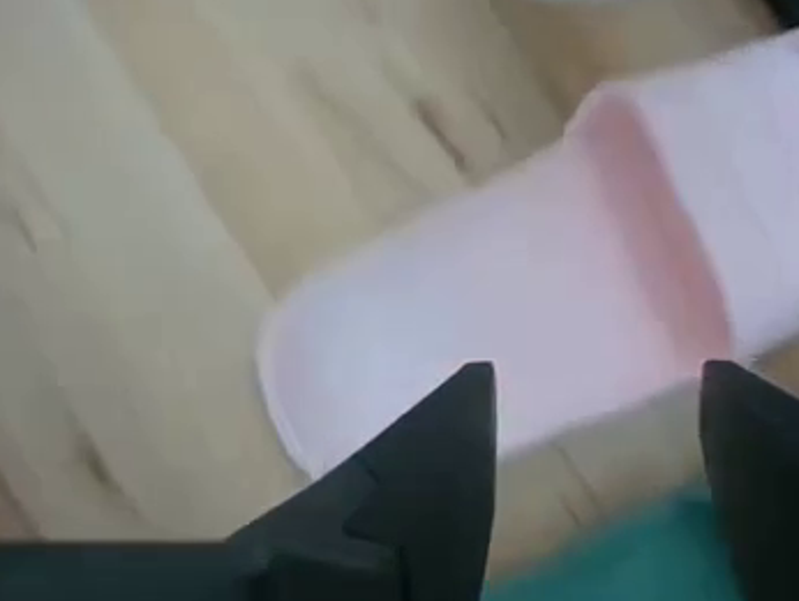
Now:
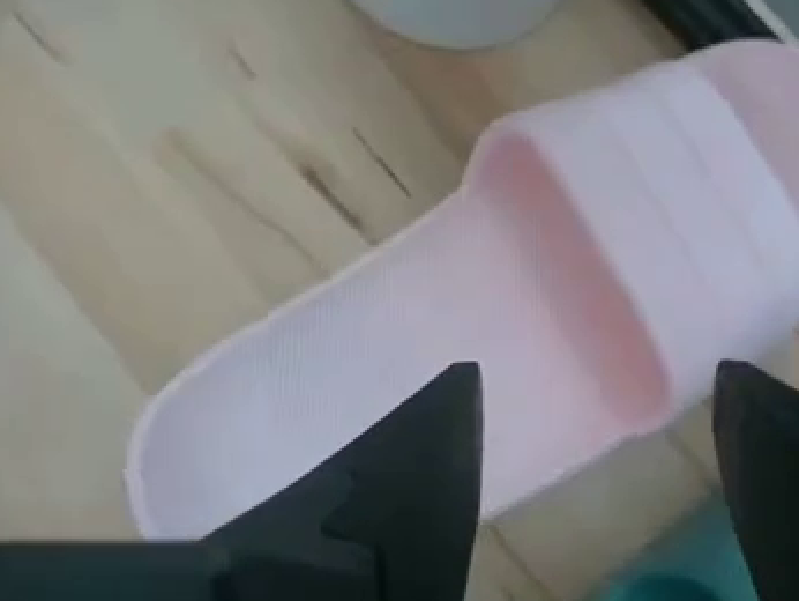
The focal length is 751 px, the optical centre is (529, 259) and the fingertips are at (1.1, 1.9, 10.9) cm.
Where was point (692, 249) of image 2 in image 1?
[768, 220]
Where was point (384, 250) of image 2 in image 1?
[484, 193]
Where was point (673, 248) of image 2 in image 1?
[750, 217]
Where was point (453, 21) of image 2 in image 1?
out of view
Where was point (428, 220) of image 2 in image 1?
[526, 167]
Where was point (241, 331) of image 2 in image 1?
[352, 253]
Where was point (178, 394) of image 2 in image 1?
[296, 304]
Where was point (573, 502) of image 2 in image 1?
[633, 426]
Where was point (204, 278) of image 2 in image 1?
[324, 199]
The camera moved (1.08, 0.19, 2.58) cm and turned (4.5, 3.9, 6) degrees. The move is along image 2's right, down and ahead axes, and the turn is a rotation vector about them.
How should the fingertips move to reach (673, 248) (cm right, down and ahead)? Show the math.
Same point in image 1: (750, 217)
Lens distortion: small
Without the rotation = (750, 217) rotated by (-4.5, -3.9, -6) degrees = (693, 256)
Parallax in x = 693 − 673 = 20 px
Pixels from centre = 693 − 529 = 164 px
Depth = (focal length × move right − pixels from centre × move ahead) / parallax = (751 × 1.08 − 164 × 2.58) / 20 = (811.08 − 423.12) / 20 = 387.96 / 20 = 19.4 cm
Right of the camera = (x − centre x) × depth / focal length = (673 − 529) × 19.4 / 751 = 3.7 cm
Down from the camera = (y − centre y) × depth / focal length = (248 − 259) × 19.4 / 751 = -0.3 cm
From the fingertips = (right, down, depth) − fingertips = (3.7, -0.3, 19.4) − (1.1, 1.9, 10.9) = (2.6, -2.2, 8.5) cm
Would the fingertips close on that exact spot? no
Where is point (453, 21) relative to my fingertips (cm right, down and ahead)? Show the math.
Same point in image 1: out of view, so can't triangulate
Depth ≈ 25.8 cm
Right of the camera = (x − centre x) × depth / focal length = (453 − 529) × 25.8 / 751 = -2.6 cm
Down from the camera = (y − centre y) × depth / focal length = (21 − 259) × 25.8 / 751 = -8.2 cm
From the fingertips = (right, down, depth) − fingertips = (-2.6, -8.2, 25.8) − (1.1, 1.9, 10.9) = (-3.7, -10.1, 14.9) cm
Would the fingertips close on that exact spot? no
